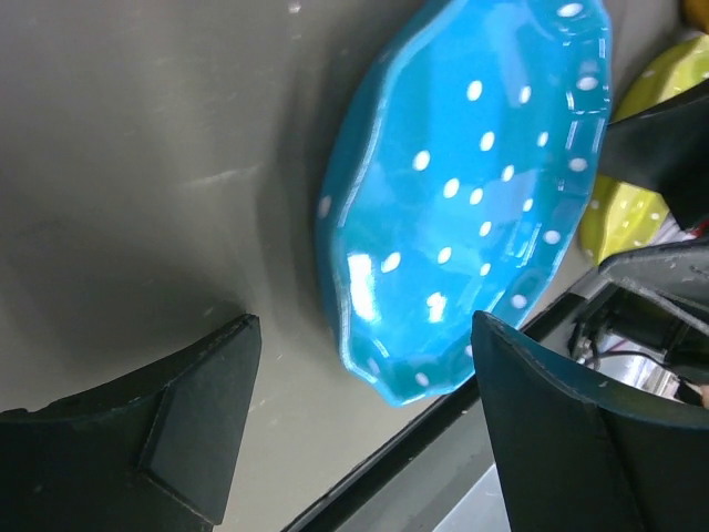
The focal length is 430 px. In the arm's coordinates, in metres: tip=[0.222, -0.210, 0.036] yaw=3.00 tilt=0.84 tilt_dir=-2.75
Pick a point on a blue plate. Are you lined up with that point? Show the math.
Blue plate: pixel (461, 171)
Going straight down, the gripper lands at: (317, 295)
Gap right in the image ~ 0.073 m
Gap up in the image ~ 0.036 m
Image right, in the arm's axes = (cos(yaw), sin(yaw)) = (cos(3.00), sin(3.00)) = (-0.990, 0.141)
Image up, in the arm's axes = (-sin(yaw), cos(yaw)) = (-0.141, -0.990)
Move = gap right * image right + gap up * image up = 0.073 * (-0.990, 0.141) + 0.036 * (-0.141, -0.990) = (-0.077, -0.025) m
Target = tip + move = (0.222, -0.210) + (-0.077, -0.025) = (0.145, -0.235) m
Length of the move = sqrt((-0.077)**2 + (-0.025)**2) = 0.081 m
Lined up (within 0.02 m)? 0.081 >= 0.02, so no
